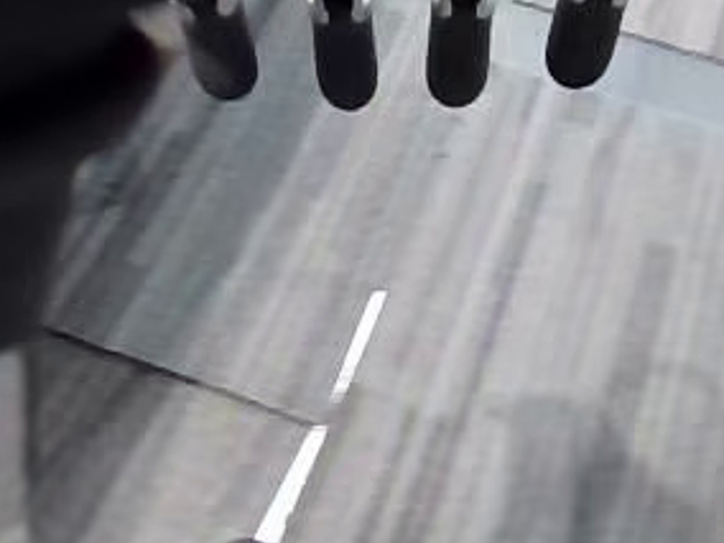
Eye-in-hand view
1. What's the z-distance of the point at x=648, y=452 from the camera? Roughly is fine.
The camera is 60 cm from the point at x=648, y=452.
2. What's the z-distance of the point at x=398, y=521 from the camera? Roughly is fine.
The camera is 59 cm from the point at x=398, y=521.
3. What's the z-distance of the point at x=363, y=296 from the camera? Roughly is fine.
The camera is 67 cm from the point at x=363, y=296.
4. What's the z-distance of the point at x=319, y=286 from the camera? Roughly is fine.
The camera is 67 cm from the point at x=319, y=286.
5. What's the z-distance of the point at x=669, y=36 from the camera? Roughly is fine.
The camera is 76 cm from the point at x=669, y=36.
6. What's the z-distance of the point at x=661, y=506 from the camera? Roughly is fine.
The camera is 58 cm from the point at x=661, y=506.
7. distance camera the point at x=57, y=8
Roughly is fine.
Approximately 6 cm.
